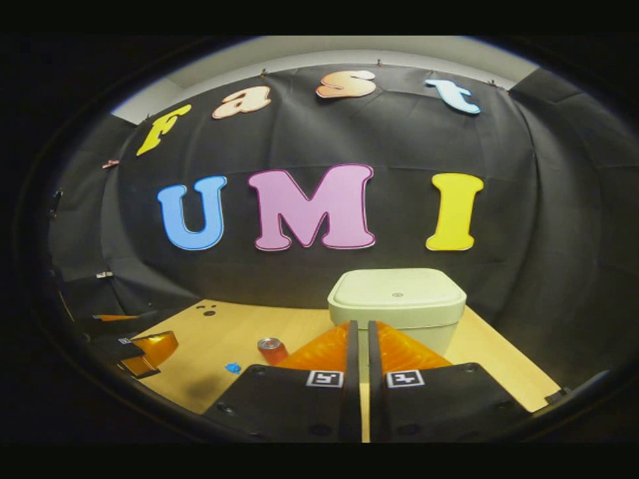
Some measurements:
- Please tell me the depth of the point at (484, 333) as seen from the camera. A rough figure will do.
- approximately 0.38 m
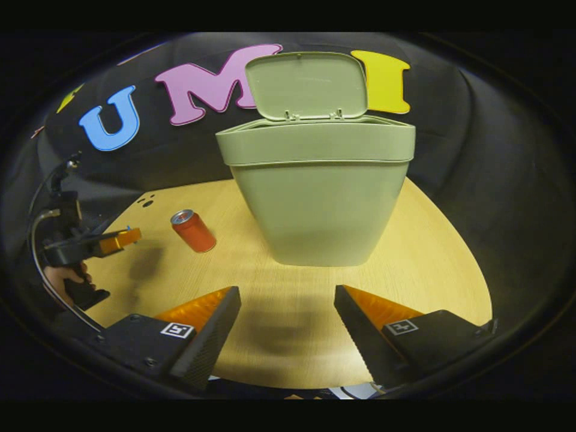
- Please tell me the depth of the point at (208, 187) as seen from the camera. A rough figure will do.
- approximately 0.63 m
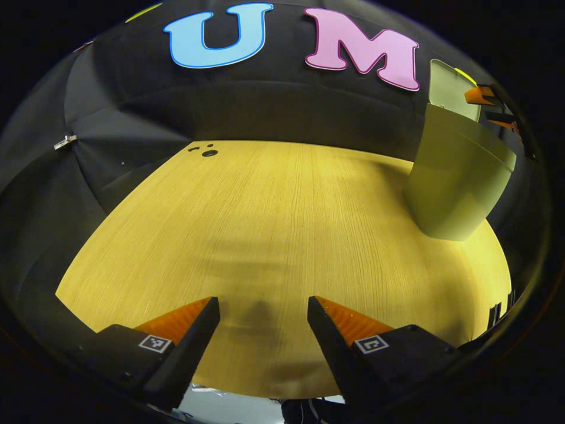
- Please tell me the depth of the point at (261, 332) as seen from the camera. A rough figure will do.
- approximately 0.18 m
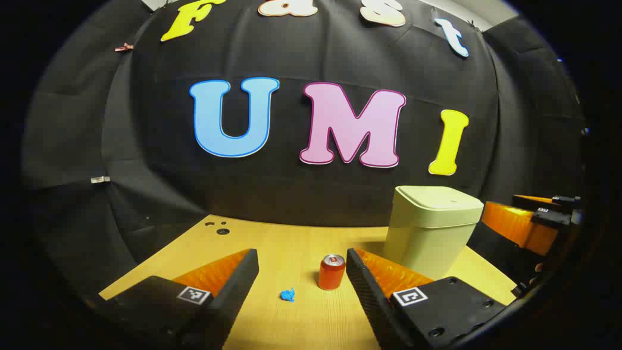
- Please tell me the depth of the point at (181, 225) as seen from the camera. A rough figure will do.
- approximately 0.73 m
